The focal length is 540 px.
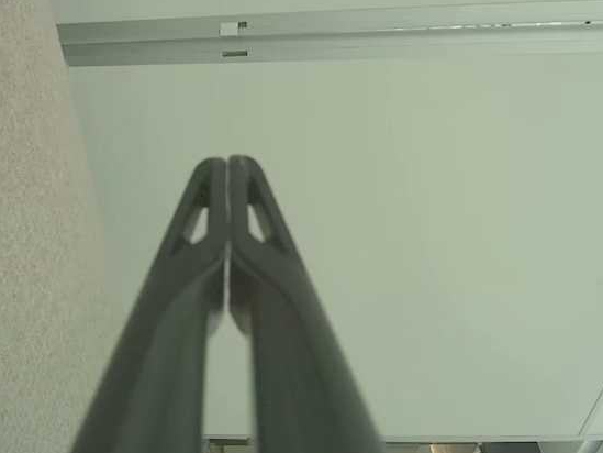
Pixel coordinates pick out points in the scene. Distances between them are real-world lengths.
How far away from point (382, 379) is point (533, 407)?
1.144 ft

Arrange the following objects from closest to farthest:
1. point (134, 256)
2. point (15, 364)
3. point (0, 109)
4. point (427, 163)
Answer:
point (0, 109) → point (15, 364) → point (427, 163) → point (134, 256)

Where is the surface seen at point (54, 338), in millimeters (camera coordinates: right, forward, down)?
(-165, 352, 76)

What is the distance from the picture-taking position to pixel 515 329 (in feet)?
3.731

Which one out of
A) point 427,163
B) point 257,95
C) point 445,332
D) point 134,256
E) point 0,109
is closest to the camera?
point 0,109

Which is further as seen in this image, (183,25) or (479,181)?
(479,181)

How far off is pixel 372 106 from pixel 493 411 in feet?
2.751

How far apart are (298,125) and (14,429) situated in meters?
0.593

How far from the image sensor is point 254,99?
2.513ft

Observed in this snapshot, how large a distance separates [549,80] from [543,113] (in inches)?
2.12

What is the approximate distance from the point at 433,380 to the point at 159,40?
916 millimetres

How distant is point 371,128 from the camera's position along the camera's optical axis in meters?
0.812

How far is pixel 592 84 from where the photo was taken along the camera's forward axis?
79.3 cm

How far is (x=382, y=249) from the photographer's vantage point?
976mm

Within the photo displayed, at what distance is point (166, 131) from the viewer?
0.789 m

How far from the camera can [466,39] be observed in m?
0.729

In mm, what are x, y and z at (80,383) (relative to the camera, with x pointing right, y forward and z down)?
(-167, 404, 120)

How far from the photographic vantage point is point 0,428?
0.915ft

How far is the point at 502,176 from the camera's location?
89.1cm

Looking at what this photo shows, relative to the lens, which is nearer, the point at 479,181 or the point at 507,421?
the point at 479,181

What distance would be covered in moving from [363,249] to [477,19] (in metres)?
0.426

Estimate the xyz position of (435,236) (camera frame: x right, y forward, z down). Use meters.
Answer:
(0.228, 0.966, 0.011)

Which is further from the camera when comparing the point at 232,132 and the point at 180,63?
the point at 232,132
